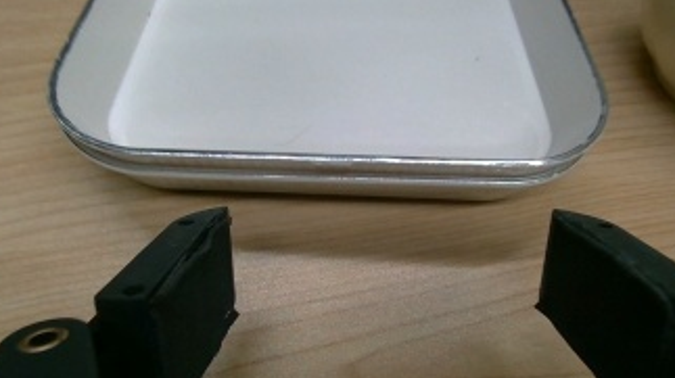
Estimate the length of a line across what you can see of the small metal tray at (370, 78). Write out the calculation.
Physical size ≈ 15.2 cm
Edges: (51, 80), (598, 80)
Apparent size = 598 - 51 = 547 px
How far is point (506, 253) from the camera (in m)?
0.128
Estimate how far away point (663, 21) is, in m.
0.149
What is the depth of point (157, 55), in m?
0.156
